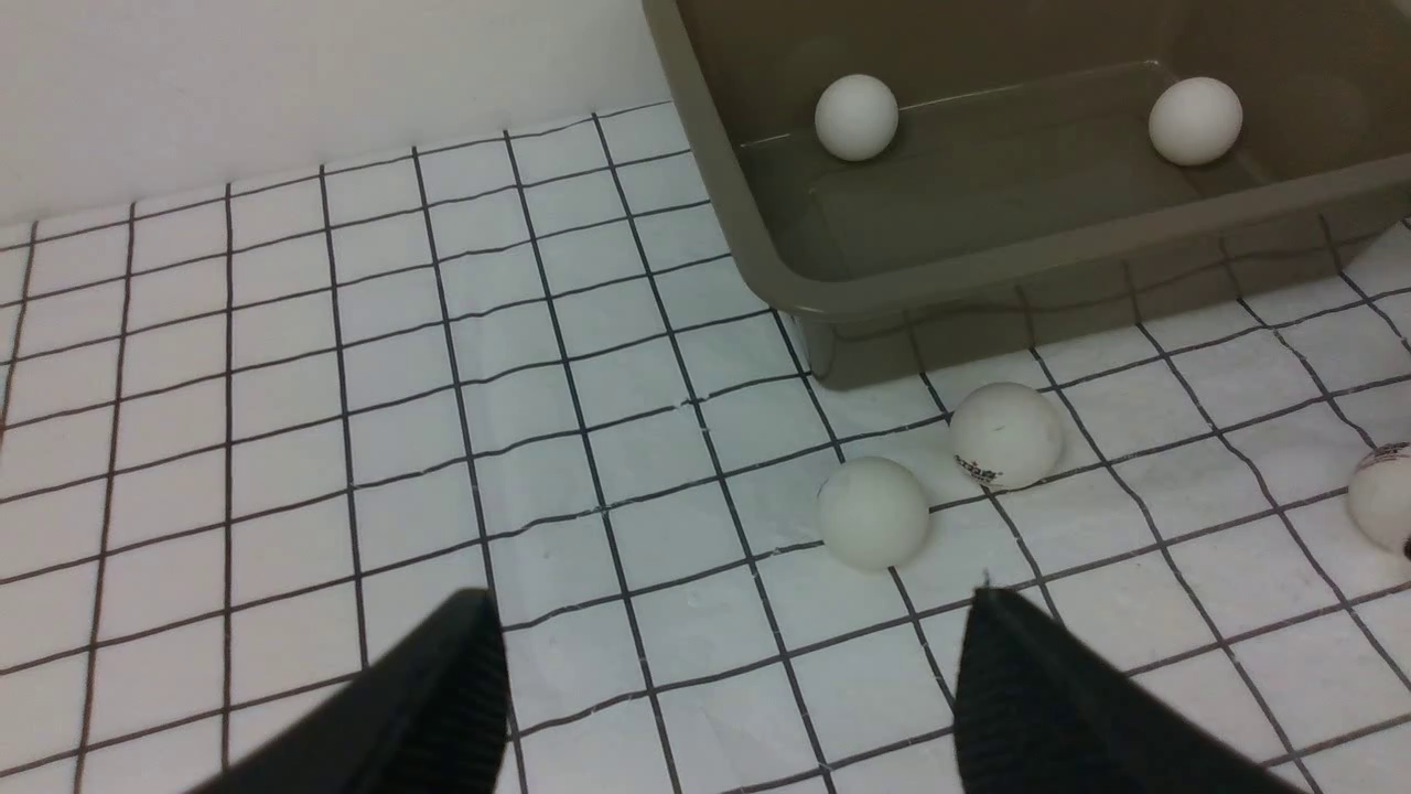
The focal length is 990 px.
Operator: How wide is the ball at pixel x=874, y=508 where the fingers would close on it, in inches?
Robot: 1.5 inches
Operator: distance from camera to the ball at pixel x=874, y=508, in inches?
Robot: 13.7 inches
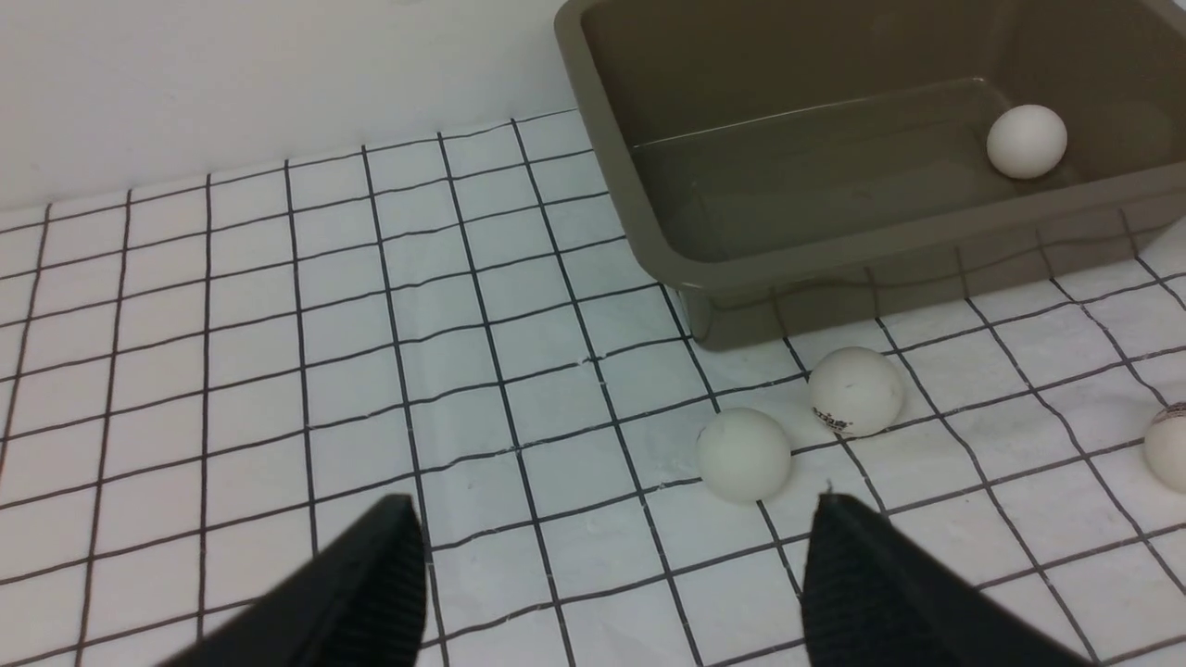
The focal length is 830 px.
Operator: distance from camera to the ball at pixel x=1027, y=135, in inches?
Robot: 18.2 inches
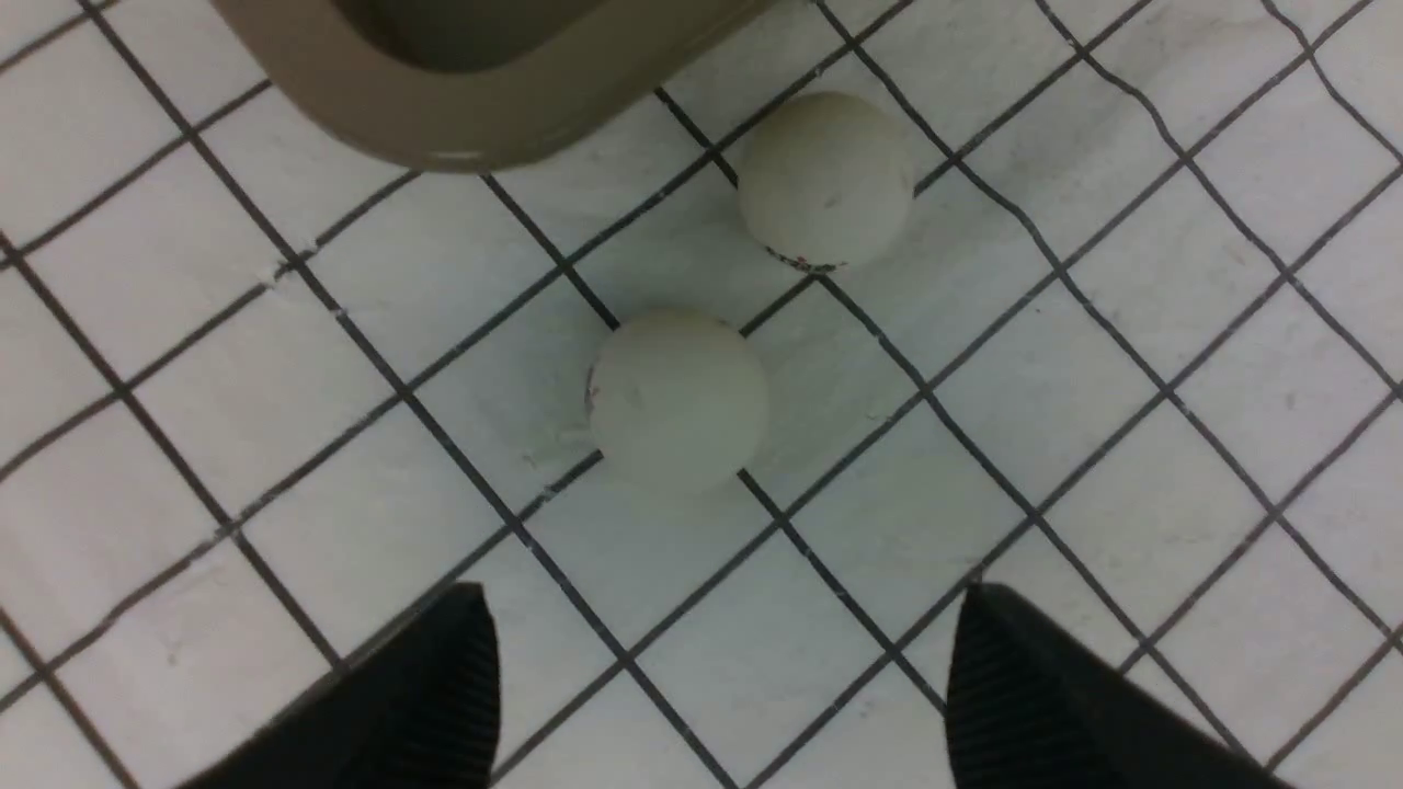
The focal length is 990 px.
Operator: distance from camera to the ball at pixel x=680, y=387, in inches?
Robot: 8.1 inches
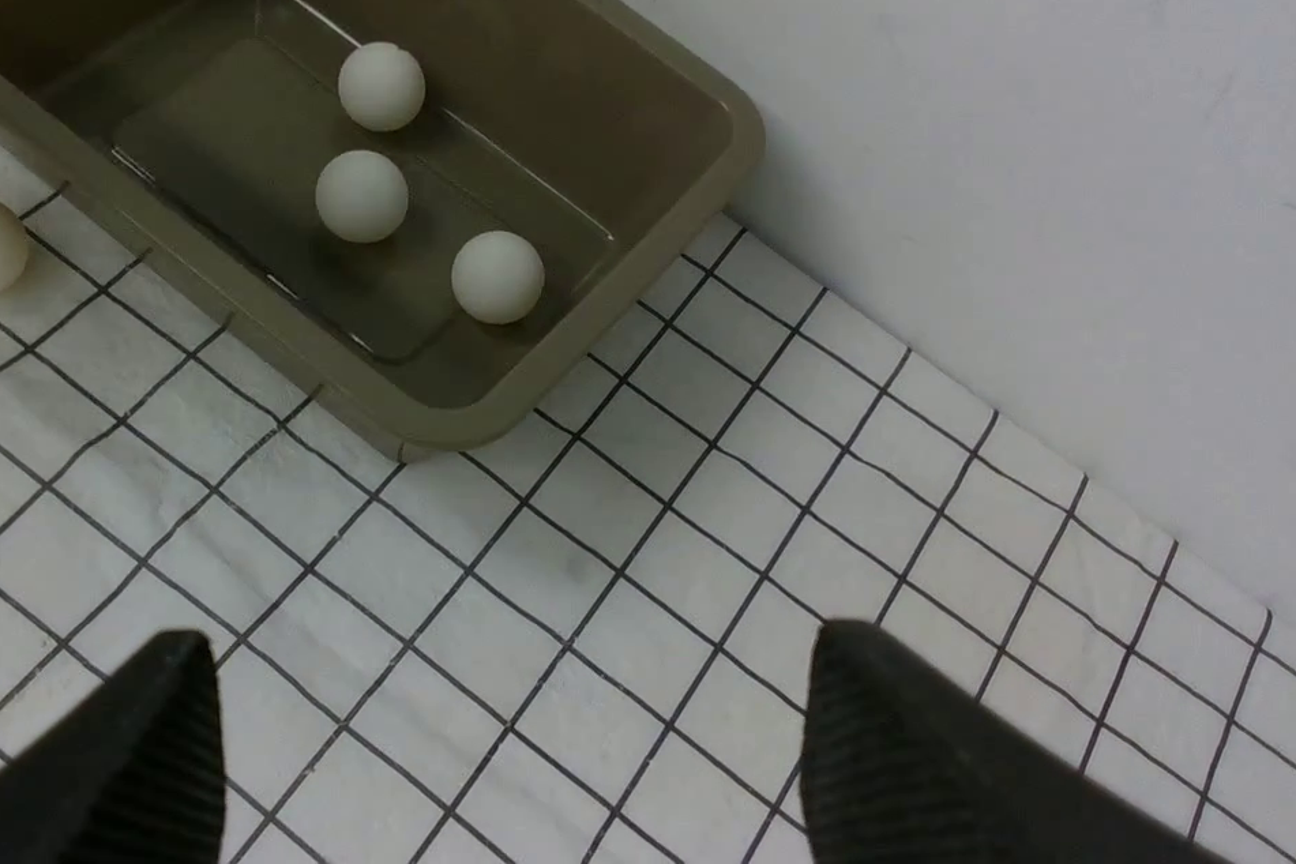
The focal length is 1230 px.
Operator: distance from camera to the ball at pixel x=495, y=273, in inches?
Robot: 20.8 inches
